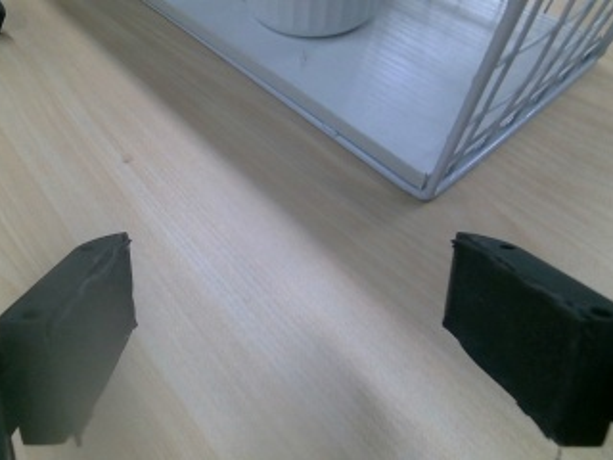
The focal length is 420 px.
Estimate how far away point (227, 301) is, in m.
0.165
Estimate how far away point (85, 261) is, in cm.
8.3
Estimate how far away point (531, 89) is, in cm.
19.7
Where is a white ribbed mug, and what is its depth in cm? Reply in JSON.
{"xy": [336, 22], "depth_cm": 22.4}
